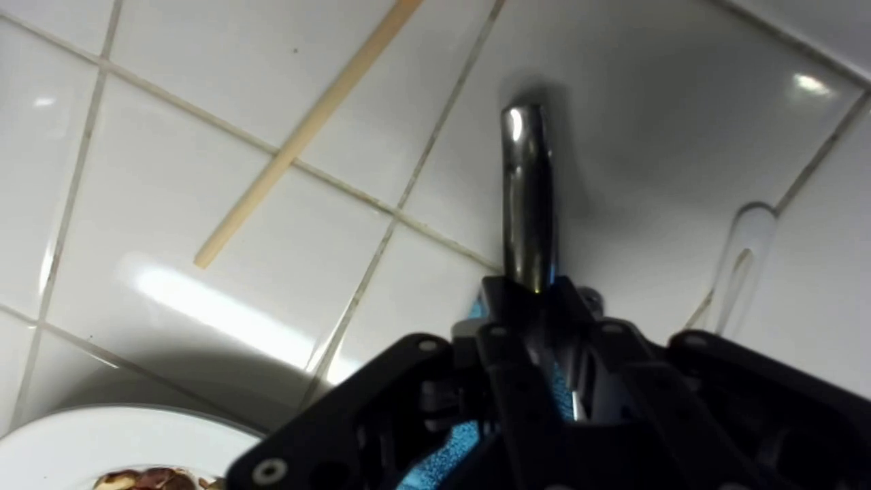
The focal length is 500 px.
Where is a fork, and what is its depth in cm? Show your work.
Position in the image: (529, 204)
Opposite edges: (525, 102), (531, 290)
Size in pixels = √((531 - 525)² + (290 - 102)²) = 188 px
Actual size ≈ 6.0 cm
Depth = focal length × actual size / size in pixels = 500 × 6.0 / 188 = 16.0 cm
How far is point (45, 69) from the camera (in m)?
0.17
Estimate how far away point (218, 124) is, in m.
0.17
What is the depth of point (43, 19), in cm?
16.7
